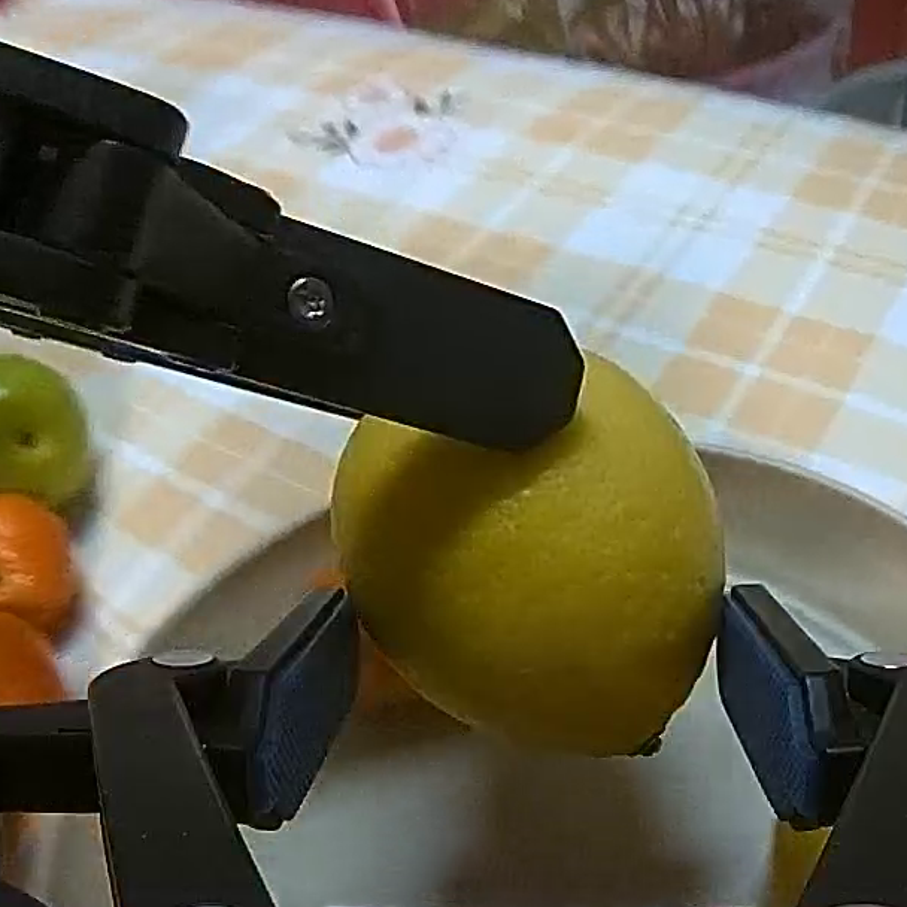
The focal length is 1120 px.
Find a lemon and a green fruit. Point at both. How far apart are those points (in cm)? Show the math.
Lemon: at (543, 592), depth ≈ 12.4 cm
Green fruit: at (5, 424), depth ≈ 25.7 cm
Offset in the image plane ≈ 13.5 cm
Depth offset = 25.7 - 12.4 = 13.3 cm
Total distance = √(offset in the image plane² + depth offset²) = √(13.5² + 13.3²) = 19.0 cm
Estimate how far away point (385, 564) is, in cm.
12.9
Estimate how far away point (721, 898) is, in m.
0.183
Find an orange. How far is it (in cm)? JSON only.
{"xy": [5, 558], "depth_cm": 23.5}
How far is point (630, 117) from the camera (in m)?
0.404
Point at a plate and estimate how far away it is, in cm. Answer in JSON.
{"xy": [427, 815], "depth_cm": 20.4}
